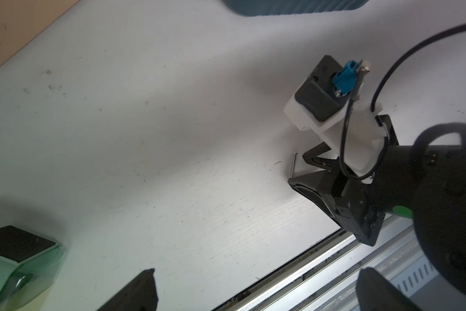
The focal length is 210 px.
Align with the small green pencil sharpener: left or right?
Left
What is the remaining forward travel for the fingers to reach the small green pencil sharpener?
2 in
